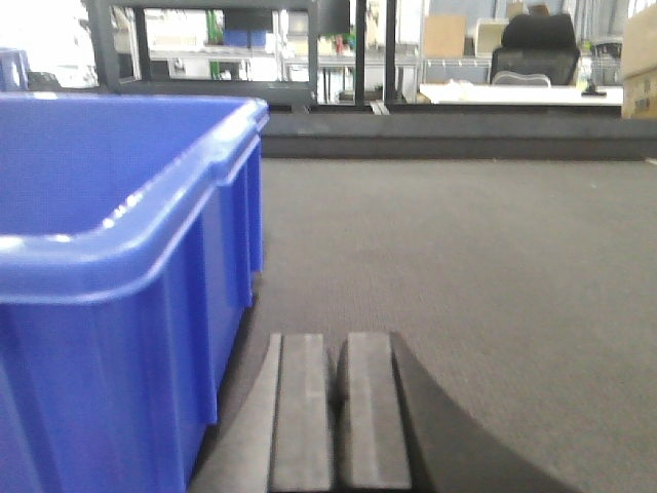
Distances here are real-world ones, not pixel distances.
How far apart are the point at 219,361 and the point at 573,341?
278mm

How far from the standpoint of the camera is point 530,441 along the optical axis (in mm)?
312

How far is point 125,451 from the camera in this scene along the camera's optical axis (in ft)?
0.642

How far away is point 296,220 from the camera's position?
68.0cm

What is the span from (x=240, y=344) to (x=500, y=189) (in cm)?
55.5

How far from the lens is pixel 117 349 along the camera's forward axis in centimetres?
17.8

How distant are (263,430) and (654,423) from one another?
335 mm

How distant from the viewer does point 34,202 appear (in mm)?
494

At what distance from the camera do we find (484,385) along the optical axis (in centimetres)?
35.9

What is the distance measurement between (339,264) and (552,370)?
241mm

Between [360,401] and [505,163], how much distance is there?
946mm

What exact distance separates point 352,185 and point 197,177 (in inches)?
24.26

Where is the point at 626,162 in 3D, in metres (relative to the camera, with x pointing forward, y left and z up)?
(0.978, -0.569, 0.128)

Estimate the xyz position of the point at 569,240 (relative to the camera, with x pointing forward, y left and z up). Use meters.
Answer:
(0.613, -0.289, -0.013)

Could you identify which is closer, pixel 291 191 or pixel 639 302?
pixel 639 302

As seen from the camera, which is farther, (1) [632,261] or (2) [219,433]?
(1) [632,261]

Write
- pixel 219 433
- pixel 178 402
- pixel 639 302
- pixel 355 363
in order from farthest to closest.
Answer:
pixel 639 302 > pixel 219 433 > pixel 178 402 > pixel 355 363

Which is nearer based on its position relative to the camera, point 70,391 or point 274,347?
point 274,347

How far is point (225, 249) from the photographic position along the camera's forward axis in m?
0.332

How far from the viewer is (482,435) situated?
79 millimetres

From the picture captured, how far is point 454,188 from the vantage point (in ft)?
2.687

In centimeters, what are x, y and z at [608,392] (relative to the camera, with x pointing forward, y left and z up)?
(35.2, -19.2, -11.2)

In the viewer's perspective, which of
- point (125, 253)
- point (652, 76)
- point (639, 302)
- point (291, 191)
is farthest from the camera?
point (652, 76)
